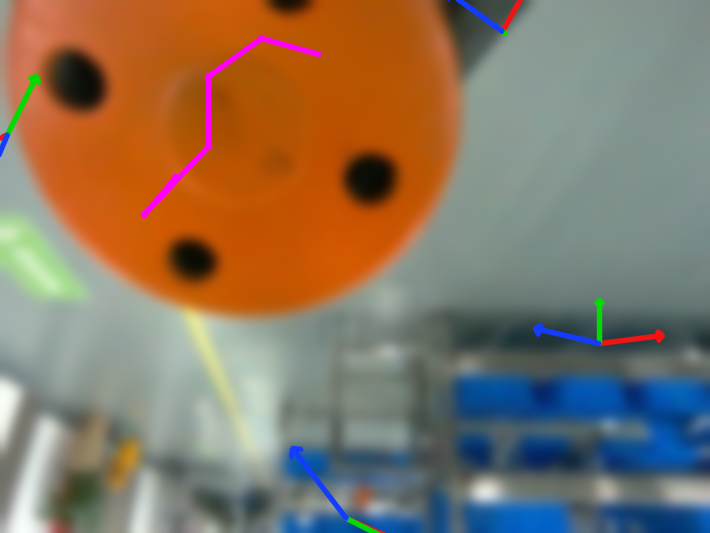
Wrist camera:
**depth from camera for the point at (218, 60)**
Roughly 7.4 cm

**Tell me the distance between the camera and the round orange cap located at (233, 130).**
Roughly 7.8 cm

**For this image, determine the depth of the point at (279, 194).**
Roughly 8.4 cm

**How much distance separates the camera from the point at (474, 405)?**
Roughly 240.0 cm

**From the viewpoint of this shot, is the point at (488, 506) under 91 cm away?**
No

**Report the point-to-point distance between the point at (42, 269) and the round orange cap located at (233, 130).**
Roughly 265.8 cm

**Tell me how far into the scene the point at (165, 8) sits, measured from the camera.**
Roughly 7.1 cm

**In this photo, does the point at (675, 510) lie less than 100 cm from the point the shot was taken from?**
No

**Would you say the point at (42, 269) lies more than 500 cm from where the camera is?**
No

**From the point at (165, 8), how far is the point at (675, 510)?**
Roughly 292.3 cm

